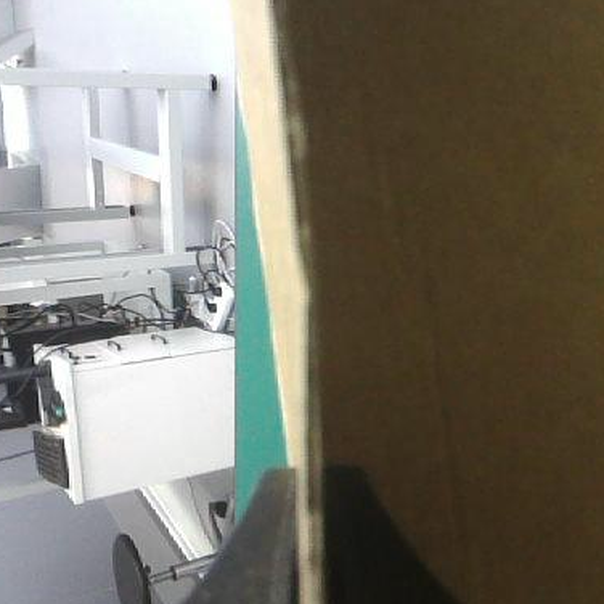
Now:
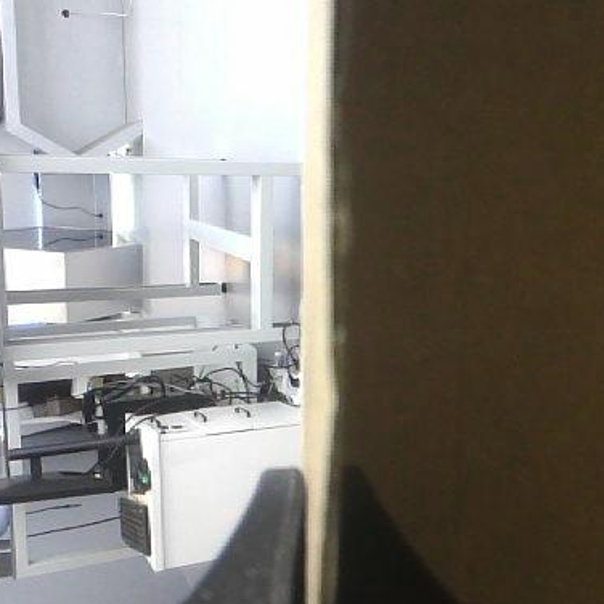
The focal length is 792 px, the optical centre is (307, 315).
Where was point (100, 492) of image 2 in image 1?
[11, 426]
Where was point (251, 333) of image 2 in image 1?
[163, 257]
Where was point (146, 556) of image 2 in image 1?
[65, 489]
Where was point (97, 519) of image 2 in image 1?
[10, 454]
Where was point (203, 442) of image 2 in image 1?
[118, 372]
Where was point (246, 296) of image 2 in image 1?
[156, 219]
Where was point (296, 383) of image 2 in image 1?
[213, 308]
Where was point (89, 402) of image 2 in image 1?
out of view
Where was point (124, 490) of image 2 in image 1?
[37, 424]
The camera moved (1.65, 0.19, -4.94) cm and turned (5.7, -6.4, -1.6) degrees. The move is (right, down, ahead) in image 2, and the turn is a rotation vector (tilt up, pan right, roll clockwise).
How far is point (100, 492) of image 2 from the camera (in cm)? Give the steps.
Match in image 1: (11, 426)
Lens distortion: small
With the camera's turn undone = (11, 426) rotated by (-5.7, 6.4, 1.6) degrees = (100, 495)
Disparity in y = 495 - 492 = 3 px, too small to triangulate
Estimated depth ≈ 253.0 cm
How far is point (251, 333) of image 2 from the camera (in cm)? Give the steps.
Match in image 1: (163, 257)
Lens distortion: small
With the camera's turn undone = (163, 257) rotated by (-5.7, 6.4, 1.6) degrees = (254, 334)
Disparity in x = 254 - 251 = 3 px, too small to triangulate
Estimated depth ≈ 274.4 cm
